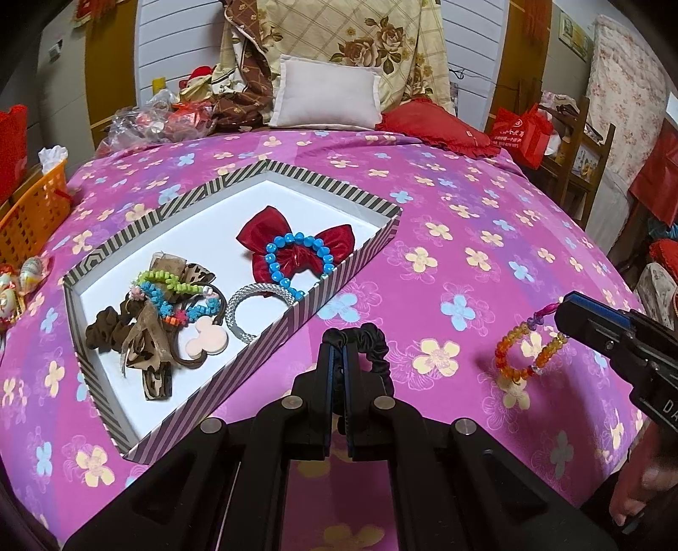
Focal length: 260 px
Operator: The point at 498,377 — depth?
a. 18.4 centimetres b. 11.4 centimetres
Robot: a
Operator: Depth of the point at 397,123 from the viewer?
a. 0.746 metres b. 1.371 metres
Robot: a
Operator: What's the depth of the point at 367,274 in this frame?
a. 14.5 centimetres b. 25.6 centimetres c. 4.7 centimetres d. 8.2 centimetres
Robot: b
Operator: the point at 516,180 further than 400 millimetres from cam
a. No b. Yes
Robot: b
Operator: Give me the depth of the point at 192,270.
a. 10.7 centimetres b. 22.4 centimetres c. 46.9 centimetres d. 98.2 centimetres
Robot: b
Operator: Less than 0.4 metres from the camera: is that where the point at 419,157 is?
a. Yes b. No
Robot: b
